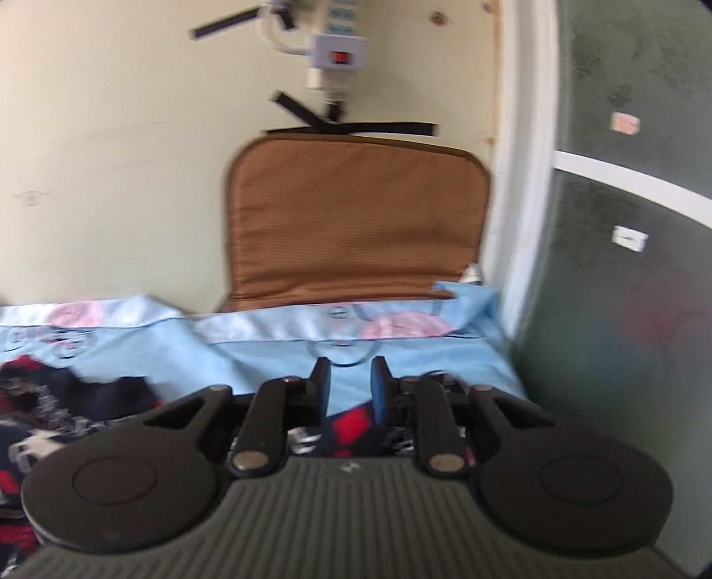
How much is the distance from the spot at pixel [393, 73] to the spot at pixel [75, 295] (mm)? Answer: Approx. 608 millimeters
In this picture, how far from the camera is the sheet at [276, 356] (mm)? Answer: Approx. 362 millimeters
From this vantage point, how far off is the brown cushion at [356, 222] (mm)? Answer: Approx. 434 millimeters
